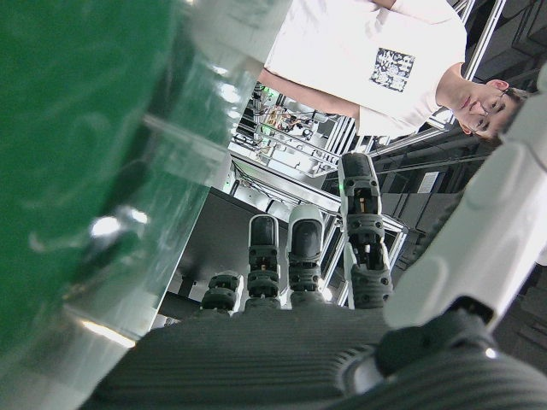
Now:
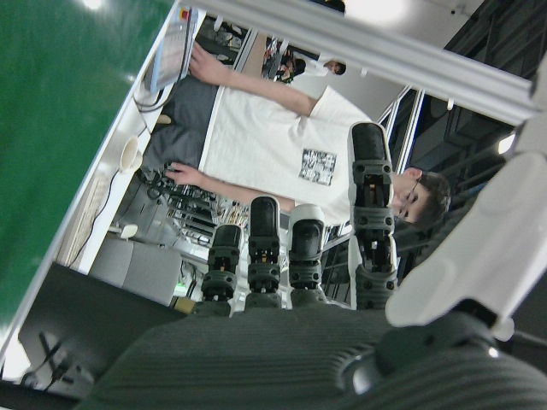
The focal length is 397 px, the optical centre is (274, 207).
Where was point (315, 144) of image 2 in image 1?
[393, 43]
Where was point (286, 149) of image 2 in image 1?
[360, 46]
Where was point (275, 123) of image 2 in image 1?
[351, 15]
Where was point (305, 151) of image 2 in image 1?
[380, 51]
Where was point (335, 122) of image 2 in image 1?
[419, 18]
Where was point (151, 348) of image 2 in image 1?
on the gripper
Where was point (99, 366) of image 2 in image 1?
[191, 261]
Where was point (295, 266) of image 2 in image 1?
on the gripper
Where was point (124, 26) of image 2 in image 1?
out of view
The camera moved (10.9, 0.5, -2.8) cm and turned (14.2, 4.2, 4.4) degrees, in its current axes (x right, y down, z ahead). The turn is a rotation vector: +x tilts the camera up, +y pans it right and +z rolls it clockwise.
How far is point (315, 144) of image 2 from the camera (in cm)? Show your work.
Same point in image 1: (393, 43)
Lens distortion: small
Corrected for the turn = (393, 43) rotated by (-14.2, -4.2, -4.4) degrees = (347, 145)
Parallax in x = 347 - 315 = 32 px
Pixels from centre = 347 - 274 = 73 px
Depth = (focal length * move right - pixels from centre * move ahead) / parallax = (397 * 10.9 - 73 * (-2.8)) / 32 = (4327.3 - (-204.4)) / 32 = 4531.7 / 32 = 141.6 cm
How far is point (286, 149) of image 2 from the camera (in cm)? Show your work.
Same point in image 1: (360, 46)
Lens distortion: small
Corrected for the turn = (360, 46) rotated by (-14.2, -4.2, -4.4) degrees = (317, 149)
Parallax in x = 317 - 286 = 31 px
Pixels from centre = 317 - 274 = 43 px
Depth = (focal length * move right - pixels from centre * move ahead) / parallax = (397 * 10.9 - 43 * (-2.8)) / 31 = (4327.3 - (-120.4)) / 31 = 4447.7 / 31 = 143.5 cm
